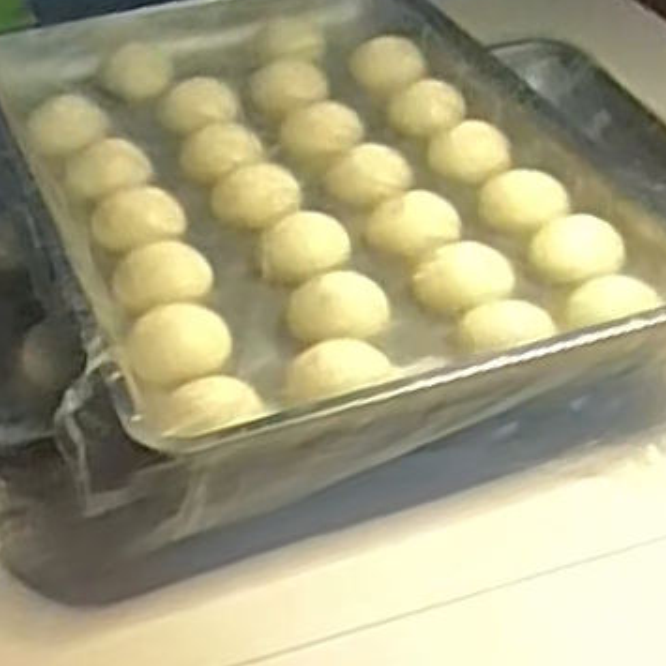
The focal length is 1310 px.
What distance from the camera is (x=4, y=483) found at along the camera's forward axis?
0.774 metres

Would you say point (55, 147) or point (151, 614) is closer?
point (151, 614)

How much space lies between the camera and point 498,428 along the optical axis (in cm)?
82.4

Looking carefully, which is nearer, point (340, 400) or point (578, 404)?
point (340, 400)

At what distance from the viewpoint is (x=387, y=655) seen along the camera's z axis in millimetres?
702

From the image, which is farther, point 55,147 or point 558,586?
point 55,147

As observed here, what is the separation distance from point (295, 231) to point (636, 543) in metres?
0.318

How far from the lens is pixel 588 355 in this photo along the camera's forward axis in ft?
2.553

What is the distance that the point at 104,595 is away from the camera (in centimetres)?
73.7

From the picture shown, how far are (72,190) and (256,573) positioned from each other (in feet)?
1.253

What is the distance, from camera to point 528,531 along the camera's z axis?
76.8 centimetres

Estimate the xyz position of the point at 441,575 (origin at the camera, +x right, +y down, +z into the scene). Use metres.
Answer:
(0.062, 0.138, 0.741)

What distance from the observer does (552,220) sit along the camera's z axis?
0.912 meters

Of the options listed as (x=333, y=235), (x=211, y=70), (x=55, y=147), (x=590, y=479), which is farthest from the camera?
(x=211, y=70)

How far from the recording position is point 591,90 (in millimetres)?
1176

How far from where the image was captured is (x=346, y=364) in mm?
772

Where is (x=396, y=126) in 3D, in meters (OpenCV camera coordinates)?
(0.052, -0.169, 1.075)

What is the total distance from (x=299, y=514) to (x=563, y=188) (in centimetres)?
31.7

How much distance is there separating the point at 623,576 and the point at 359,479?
166 millimetres

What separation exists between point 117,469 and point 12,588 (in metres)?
0.099

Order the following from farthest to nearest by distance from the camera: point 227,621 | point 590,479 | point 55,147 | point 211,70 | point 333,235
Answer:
point 211,70 → point 55,147 → point 333,235 → point 590,479 → point 227,621

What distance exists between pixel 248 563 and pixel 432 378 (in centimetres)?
15.2

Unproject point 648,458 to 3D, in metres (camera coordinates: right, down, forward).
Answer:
(0.197, 0.079, 0.817)
